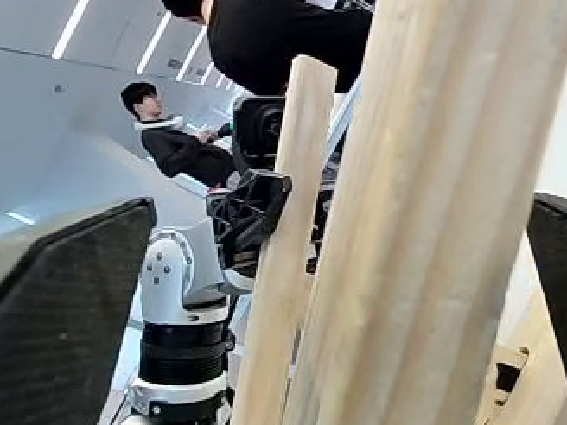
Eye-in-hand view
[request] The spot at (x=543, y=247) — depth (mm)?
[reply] Looks like 88 millimeters.
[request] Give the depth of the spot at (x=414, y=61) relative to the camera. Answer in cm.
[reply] That's 6.2 centimeters.
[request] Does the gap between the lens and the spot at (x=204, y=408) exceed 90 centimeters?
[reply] No.
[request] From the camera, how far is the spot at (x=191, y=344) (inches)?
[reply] It's 16.2 inches away.
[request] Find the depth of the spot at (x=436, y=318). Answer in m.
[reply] Roughly 0.067 meters.
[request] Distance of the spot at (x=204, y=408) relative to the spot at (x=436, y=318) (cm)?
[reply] The distance is about 38.2 centimeters.
